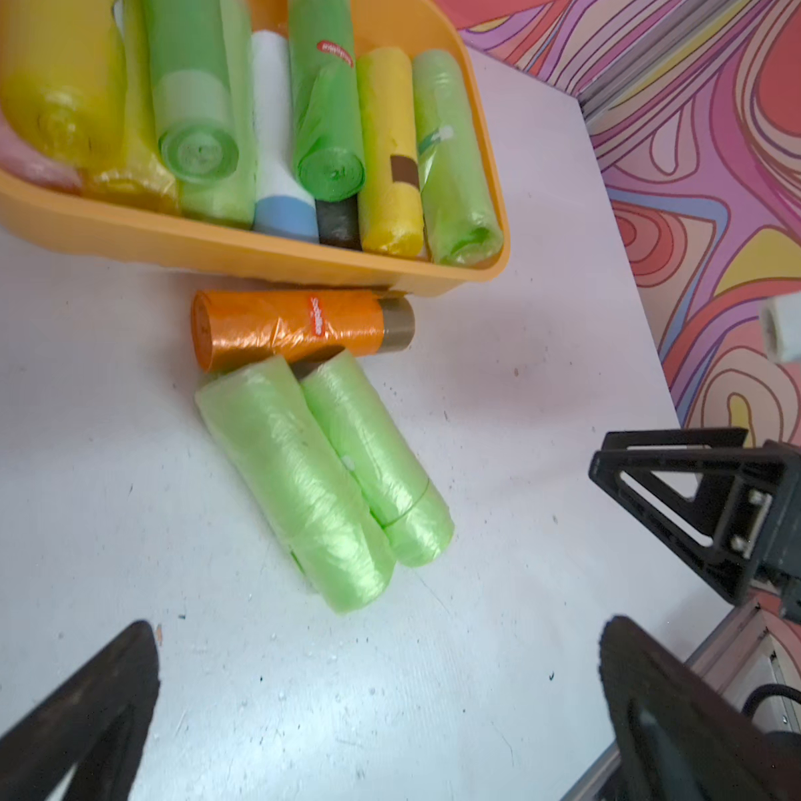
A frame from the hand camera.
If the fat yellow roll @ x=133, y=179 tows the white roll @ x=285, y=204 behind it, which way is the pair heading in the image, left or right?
left
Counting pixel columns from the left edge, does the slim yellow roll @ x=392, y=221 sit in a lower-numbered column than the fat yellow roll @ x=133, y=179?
no
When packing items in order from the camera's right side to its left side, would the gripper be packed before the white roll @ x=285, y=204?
yes
